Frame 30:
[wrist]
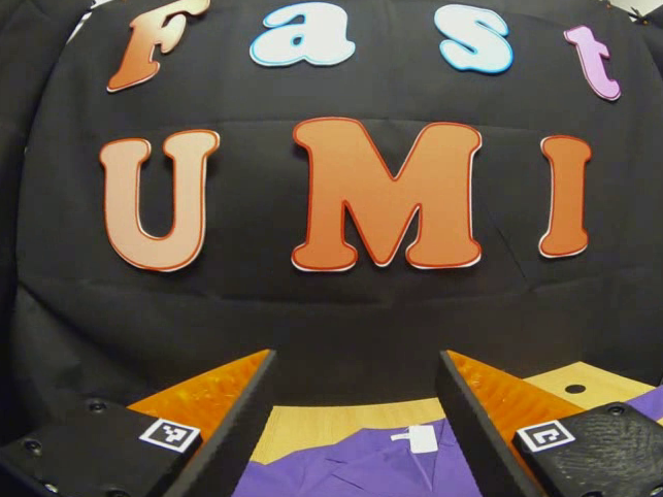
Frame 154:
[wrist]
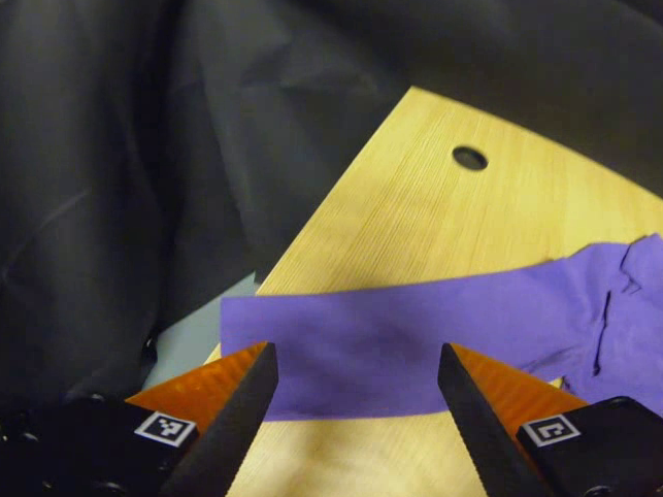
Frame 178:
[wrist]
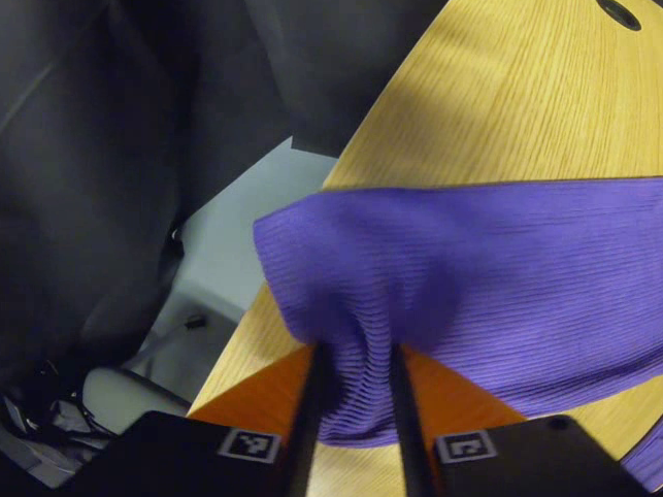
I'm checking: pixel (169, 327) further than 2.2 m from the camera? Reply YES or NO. NO
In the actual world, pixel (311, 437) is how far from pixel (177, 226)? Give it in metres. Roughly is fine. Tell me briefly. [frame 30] Around 0.59 m.
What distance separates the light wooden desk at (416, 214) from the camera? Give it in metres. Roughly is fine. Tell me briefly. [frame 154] About 0.39 m.
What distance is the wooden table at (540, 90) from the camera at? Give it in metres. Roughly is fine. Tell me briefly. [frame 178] Around 0.15 m.
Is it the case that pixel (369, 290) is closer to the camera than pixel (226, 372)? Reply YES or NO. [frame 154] NO
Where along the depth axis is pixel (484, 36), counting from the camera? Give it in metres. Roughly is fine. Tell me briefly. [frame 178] Roughly 0.16 m.
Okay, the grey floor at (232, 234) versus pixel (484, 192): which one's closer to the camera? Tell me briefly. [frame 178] It looks like pixel (484, 192) is nearer.
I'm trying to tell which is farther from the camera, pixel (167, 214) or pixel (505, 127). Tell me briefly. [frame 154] I'd go with pixel (167, 214).
